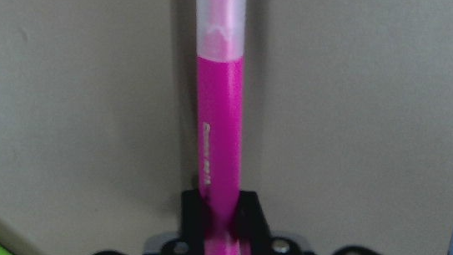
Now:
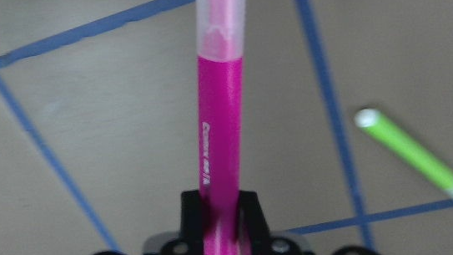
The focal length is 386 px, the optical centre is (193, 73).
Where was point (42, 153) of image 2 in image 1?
out of view
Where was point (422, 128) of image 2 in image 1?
hidden
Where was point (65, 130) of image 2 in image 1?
out of view
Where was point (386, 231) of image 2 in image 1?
out of view
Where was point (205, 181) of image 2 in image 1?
moved
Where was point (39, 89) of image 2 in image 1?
out of view
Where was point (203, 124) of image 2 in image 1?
moved
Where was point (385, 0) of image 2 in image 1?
[3, 7]
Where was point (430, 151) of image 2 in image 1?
out of view
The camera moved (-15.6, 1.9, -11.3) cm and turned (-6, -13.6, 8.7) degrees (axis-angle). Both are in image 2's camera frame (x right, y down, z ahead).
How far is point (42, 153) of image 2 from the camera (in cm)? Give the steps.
Same point in image 1: out of view, so can't triangulate
Depth ≈ 32.9 cm
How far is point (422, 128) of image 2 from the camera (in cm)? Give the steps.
Same point in image 1: hidden, so can't triangulate
Depth ≈ 28.8 cm
